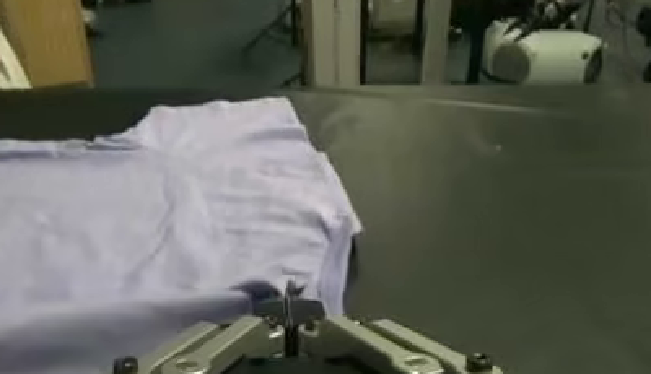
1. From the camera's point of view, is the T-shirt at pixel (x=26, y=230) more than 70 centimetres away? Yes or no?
No
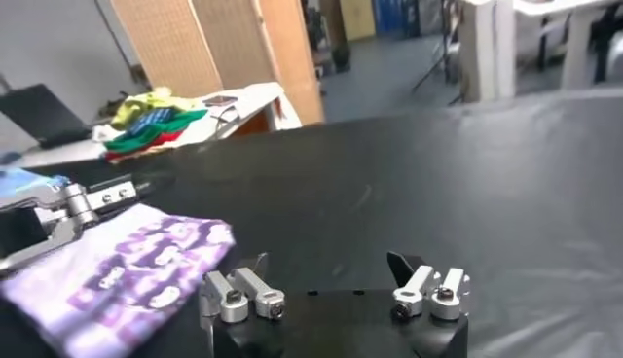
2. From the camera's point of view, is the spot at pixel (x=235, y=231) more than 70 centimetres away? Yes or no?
No
